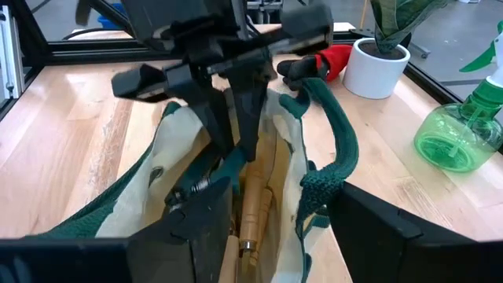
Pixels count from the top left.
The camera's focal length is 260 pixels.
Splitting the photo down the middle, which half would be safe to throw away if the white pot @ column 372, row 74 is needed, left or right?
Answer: Left.
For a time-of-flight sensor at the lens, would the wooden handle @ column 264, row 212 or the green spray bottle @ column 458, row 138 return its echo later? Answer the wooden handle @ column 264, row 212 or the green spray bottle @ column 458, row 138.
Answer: The green spray bottle.
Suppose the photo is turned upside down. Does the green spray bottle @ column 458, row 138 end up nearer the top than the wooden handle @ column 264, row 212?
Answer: No.
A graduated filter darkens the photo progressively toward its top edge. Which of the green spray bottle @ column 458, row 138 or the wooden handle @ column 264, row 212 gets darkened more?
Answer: The green spray bottle.
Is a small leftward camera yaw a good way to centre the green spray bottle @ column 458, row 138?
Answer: No.
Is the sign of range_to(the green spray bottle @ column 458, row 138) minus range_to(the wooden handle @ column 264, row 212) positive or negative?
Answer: Positive.
